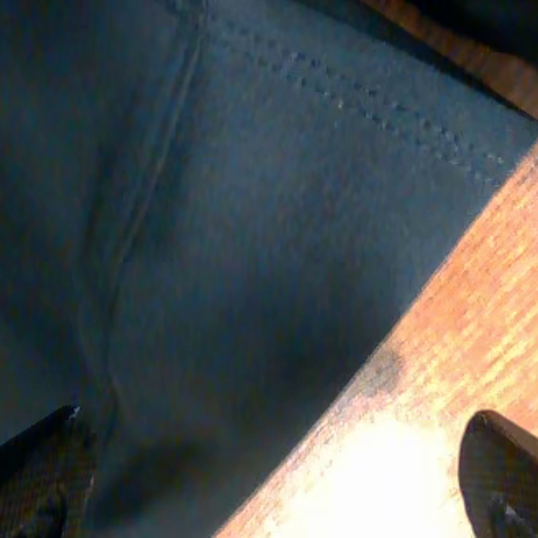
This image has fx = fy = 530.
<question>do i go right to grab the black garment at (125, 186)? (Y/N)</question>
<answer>N</answer>
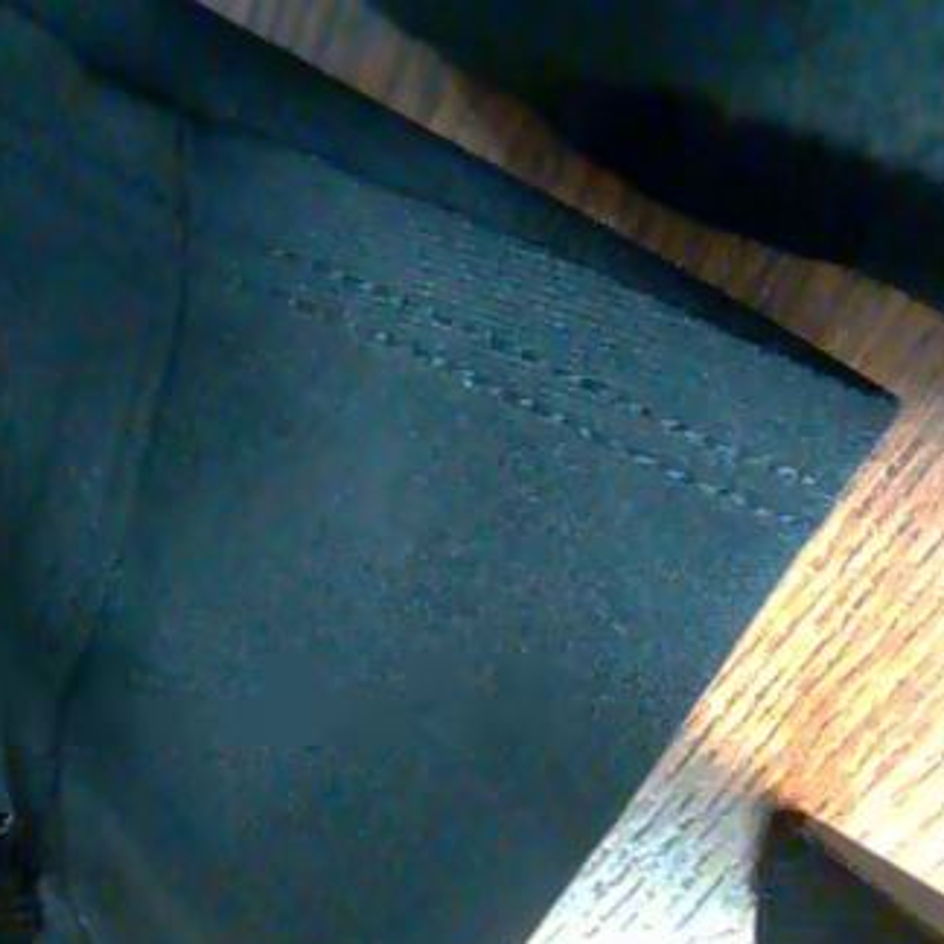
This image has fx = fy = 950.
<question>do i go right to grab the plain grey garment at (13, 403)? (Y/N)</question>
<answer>N</answer>
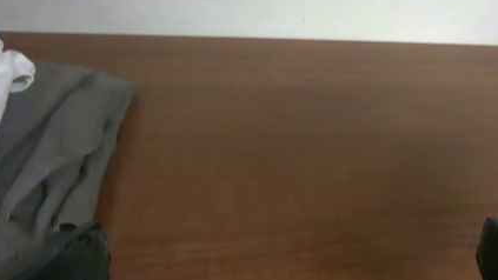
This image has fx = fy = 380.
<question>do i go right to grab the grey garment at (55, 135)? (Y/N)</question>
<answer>N</answer>
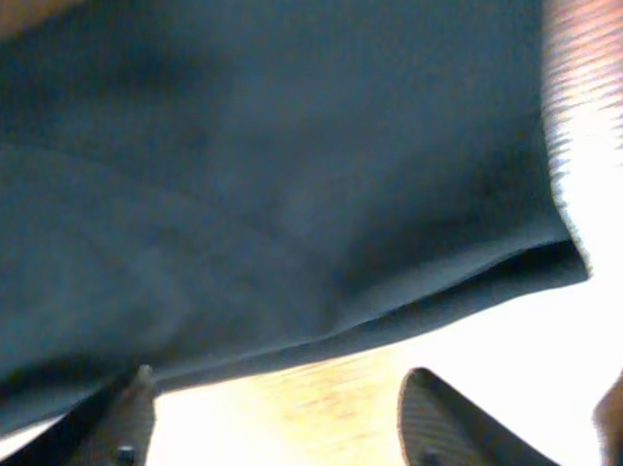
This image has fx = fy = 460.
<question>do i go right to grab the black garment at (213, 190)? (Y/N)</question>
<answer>N</answer>
